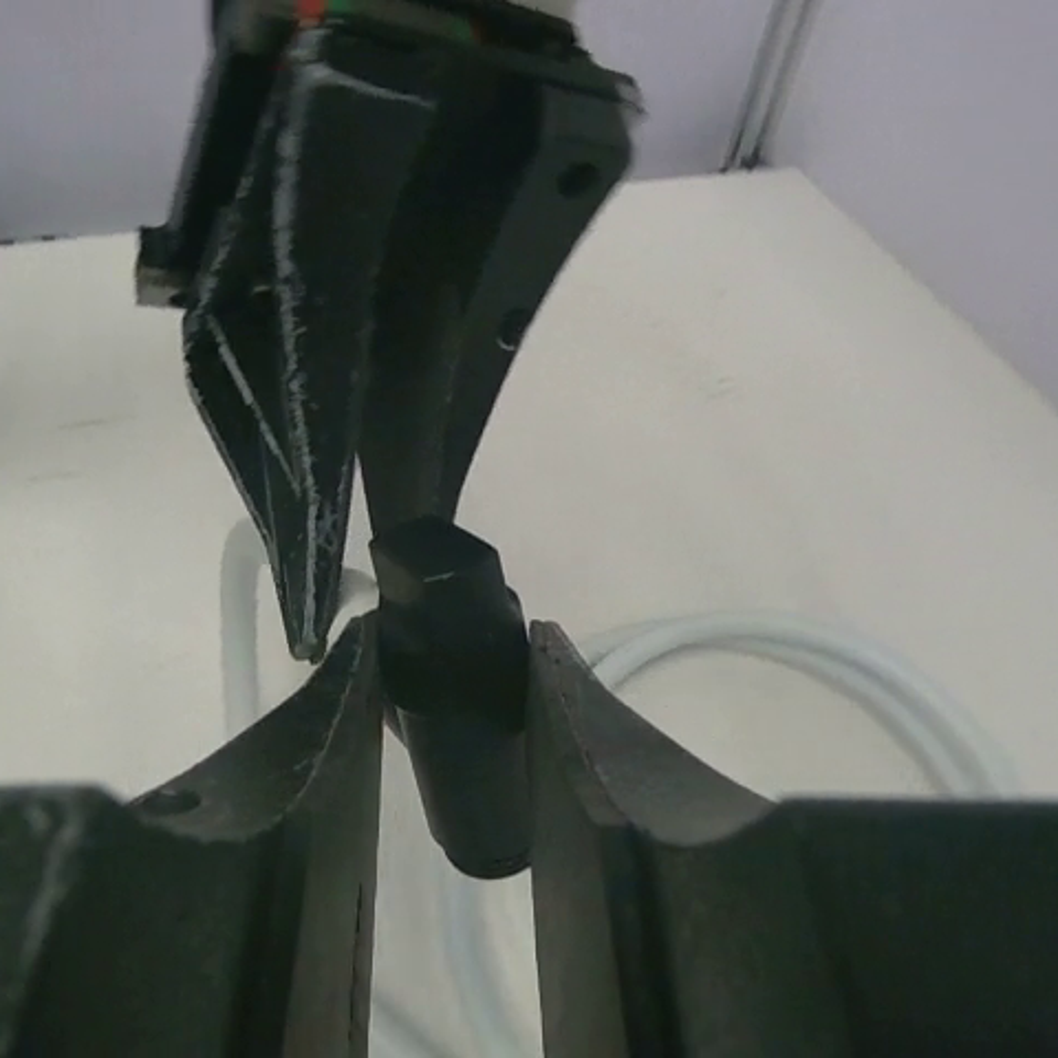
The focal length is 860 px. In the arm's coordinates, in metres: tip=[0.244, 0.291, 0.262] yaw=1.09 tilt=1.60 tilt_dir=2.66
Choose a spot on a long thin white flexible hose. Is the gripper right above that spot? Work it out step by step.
Long thin white flexible hose: pixel (893, 693)
Going straight down, the gripper lands at: (459, 641)
Gap right in the picture ≈ 0.226 m
Gap up in the picture ≈ 0.138 m (as if seen from straight overhead; perspective puts the point's pixel below the landing spot)
Picture right, in the arm's axes = (cos(yaw), sin(yaw)) = (cos(1.09), sin(1.09)) = (0.462, 0.887)
Picture up, in the arm's axes = (-sin(yaw), cos(yaw)) = (-0.887, 0.462)
Move = gap right × picture right + gap up × picture up = 0.226 × (0.462, 0.887) + 0.138 × (-0.887, 0.462) = (-0.018, 0.264) m
Target = tip + move = (0.244, 0.291) + (-0.018, 0.264) = (0.226, 0.555) m
Distance to move = √((-0.018)² + 0.264²) = 0.265 m
Lined up (within 0.02 m)? 0.265 ≥ 0.02, so no
